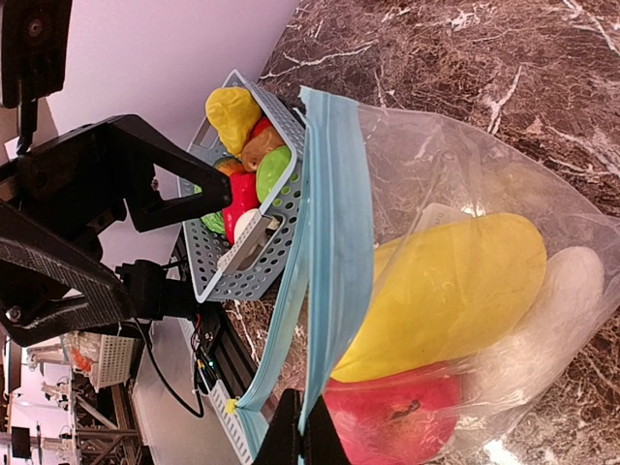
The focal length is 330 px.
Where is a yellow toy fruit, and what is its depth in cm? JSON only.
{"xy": [233, 111], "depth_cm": 38.4}
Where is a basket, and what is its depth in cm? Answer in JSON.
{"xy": [220, 273], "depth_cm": 33.4}
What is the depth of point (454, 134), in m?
0.247
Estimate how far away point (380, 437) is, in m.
0.145
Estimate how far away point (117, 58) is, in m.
0.477
